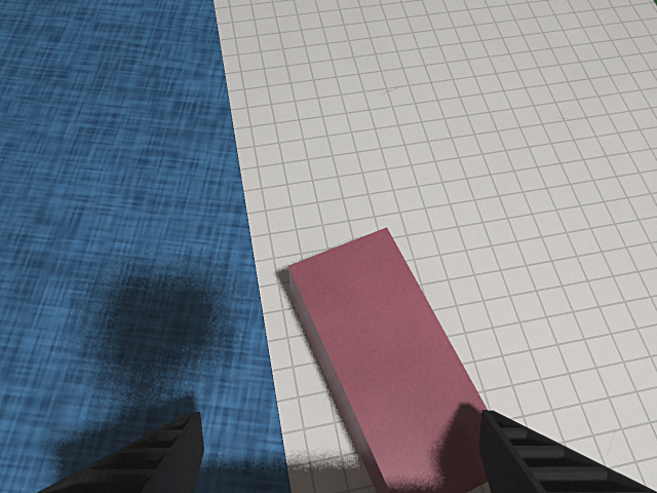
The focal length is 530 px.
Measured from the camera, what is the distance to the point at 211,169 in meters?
0.23

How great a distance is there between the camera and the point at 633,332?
207 mm

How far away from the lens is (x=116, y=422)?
0.19m

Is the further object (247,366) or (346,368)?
(247,366)

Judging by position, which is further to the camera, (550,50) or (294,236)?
(550,50)

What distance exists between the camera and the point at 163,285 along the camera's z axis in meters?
0.21

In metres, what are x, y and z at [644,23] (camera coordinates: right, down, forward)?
(0.168, -0.119, 0.281)

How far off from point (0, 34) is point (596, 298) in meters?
0.30

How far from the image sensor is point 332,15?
10.85 inches

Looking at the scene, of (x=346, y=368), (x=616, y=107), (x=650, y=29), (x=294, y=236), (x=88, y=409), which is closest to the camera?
(x=346, y=368)

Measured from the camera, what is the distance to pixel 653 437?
0.19 m

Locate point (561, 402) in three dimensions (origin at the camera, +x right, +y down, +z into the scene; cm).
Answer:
(8.5, 5.7, 19.4)

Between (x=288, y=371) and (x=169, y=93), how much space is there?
145mm

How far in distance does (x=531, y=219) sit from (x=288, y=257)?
105mm

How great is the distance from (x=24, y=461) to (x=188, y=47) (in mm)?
196

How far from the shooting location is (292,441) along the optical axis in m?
0.18

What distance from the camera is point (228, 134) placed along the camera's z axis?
243 mm

